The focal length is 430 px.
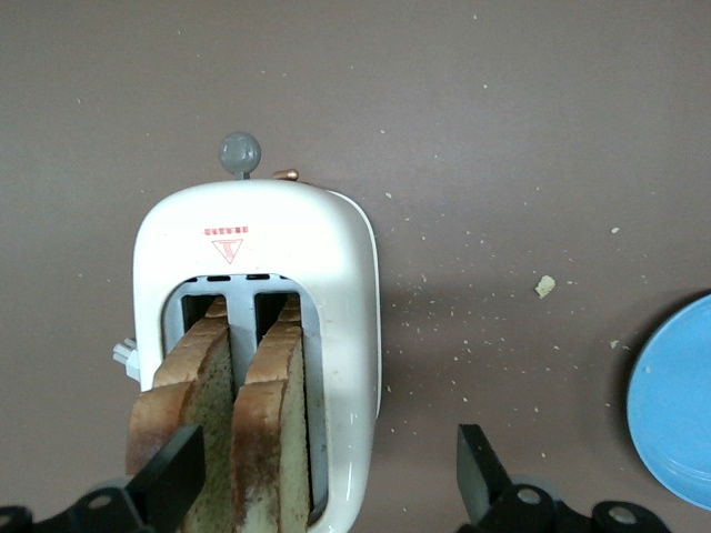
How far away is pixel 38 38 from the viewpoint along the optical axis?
385 millimetres

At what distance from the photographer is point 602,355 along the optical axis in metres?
0.380

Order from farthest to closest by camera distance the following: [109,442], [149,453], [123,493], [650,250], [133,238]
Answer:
[109,442], [133,238], [650,250], [149,453], [123,493]

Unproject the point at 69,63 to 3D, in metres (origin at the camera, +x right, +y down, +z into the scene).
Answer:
(-0.262, -0.188, 0.386)

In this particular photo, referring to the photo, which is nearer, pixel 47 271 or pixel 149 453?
pixel 149 453

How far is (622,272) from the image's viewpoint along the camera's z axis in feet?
1.215

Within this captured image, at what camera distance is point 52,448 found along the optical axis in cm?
43.1

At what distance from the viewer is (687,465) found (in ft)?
1.238

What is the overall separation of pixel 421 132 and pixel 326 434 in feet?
0.850

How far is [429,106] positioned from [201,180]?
212 mm

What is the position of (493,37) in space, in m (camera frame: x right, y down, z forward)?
(0.113, -0.196, 0.357)

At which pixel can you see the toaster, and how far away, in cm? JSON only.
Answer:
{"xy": [344, 279], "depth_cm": 23.1}

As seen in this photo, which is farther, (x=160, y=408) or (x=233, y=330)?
(x=233, y=330)

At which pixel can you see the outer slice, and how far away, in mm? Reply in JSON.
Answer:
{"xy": [189, 394], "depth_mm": 183}

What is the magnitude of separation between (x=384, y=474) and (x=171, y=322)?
270 mm

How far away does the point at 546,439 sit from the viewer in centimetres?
39.2

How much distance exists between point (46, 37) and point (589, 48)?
0.474 metres

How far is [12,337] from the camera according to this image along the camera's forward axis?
1.382 ft

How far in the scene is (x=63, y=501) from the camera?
1.433 feet
